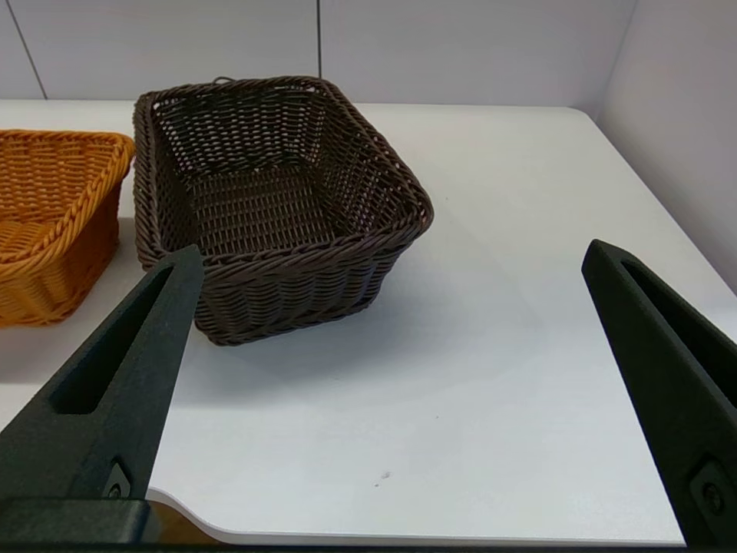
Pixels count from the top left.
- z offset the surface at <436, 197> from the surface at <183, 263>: 16.6 in.
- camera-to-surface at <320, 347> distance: 14.2 in.
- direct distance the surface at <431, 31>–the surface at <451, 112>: 4.4 in.
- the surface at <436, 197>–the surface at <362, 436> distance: 11.9 in.
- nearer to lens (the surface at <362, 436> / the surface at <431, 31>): The surface at <362, 436>.
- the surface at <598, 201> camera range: 21.0 in.
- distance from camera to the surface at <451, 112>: 28.2 in.
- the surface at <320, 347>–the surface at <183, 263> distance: 10.1 in.
